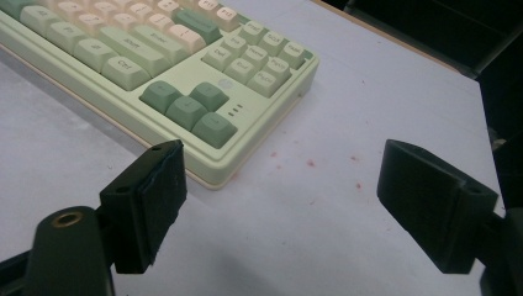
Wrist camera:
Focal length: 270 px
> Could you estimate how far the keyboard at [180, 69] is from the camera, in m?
Close to 0.179 meters.
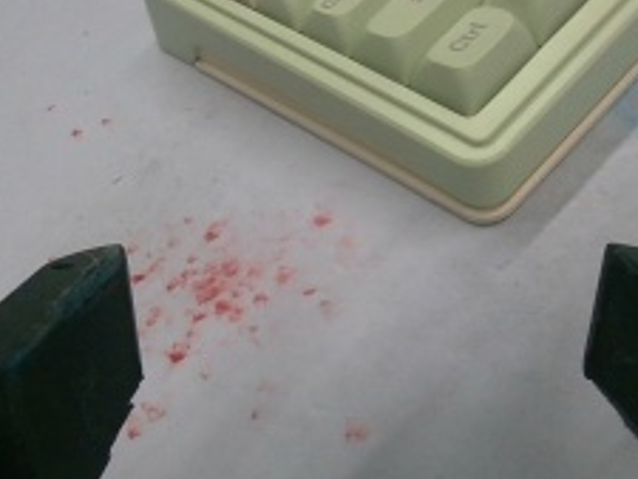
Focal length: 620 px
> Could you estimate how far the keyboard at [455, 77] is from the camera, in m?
Close to 0.128 meters.
